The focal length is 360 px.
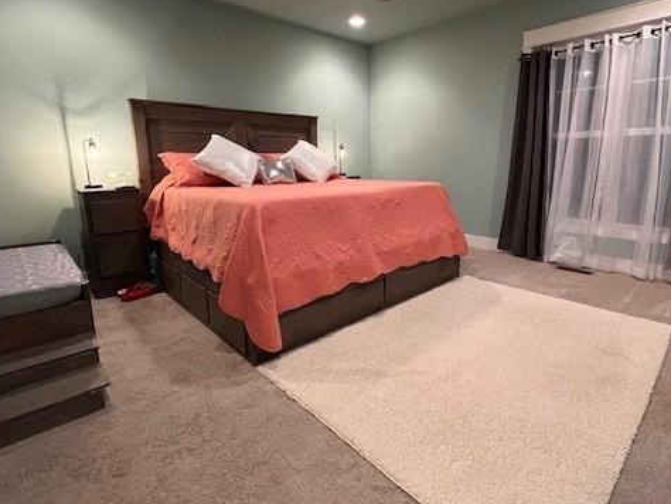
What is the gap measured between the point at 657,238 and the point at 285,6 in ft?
13.5

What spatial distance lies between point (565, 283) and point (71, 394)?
3263 mm

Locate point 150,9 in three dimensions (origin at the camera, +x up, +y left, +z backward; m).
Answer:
(2.23, 1.66, -3.34)

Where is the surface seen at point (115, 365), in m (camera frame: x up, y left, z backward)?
(-0.58, 1.12, -2.10)

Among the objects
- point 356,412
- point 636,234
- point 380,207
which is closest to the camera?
point 356,412

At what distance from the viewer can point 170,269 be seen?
300cm

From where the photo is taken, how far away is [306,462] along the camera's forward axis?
138cm

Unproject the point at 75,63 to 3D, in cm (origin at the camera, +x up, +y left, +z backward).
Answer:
(157, 209, -310)

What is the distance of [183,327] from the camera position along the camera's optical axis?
2508 millimetres

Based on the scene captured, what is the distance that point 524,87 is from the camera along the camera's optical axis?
336 cm

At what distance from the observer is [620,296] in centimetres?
257

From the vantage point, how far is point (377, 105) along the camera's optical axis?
4995 millimetres

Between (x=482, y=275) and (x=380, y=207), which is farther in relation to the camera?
(x=482, y=275)

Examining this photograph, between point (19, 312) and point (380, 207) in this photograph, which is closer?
point (19, 312)

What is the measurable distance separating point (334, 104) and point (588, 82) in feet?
9.60

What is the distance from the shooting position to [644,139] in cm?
272

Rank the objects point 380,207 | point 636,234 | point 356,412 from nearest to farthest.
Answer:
point 356,412 < point 380,207 < point 636,234

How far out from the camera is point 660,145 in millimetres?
2625

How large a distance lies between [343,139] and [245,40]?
5.49 feet

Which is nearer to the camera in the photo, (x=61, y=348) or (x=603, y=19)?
(x=61, y=348)

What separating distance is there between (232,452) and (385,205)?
64.3 inches

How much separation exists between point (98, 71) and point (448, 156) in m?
3.59

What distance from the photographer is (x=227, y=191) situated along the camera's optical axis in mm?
2590
